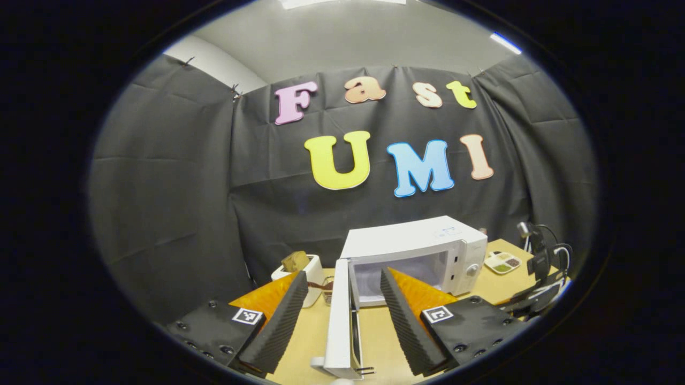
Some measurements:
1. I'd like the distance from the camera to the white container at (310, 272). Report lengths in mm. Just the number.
533
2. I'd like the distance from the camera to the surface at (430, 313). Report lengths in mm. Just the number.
61
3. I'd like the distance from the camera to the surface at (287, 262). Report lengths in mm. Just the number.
541
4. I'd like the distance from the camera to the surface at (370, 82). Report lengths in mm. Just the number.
904
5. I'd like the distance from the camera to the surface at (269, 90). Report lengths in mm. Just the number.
939
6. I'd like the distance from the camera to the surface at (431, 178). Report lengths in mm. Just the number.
811
